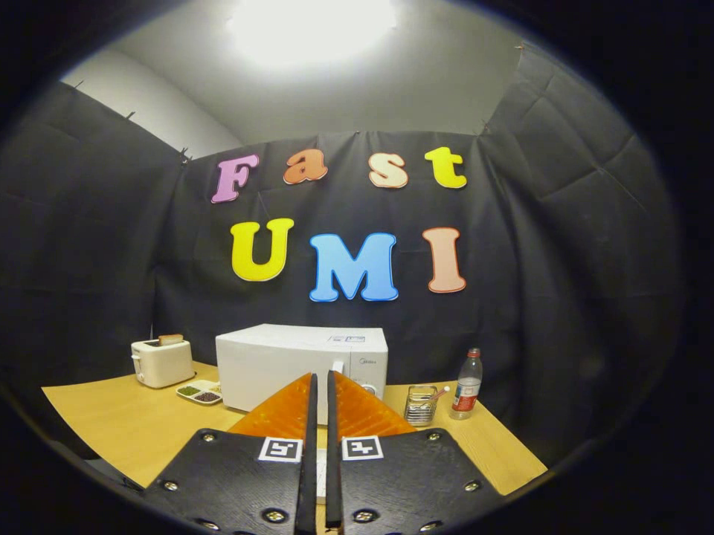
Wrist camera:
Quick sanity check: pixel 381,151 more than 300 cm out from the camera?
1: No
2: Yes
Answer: 1
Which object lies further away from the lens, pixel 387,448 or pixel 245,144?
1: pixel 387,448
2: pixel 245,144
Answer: 2
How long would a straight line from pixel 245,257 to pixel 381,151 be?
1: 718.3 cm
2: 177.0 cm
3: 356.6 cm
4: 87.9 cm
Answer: 4
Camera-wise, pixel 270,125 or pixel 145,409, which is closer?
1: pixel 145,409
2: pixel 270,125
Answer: 1
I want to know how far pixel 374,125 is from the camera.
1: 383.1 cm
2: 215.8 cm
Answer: 2
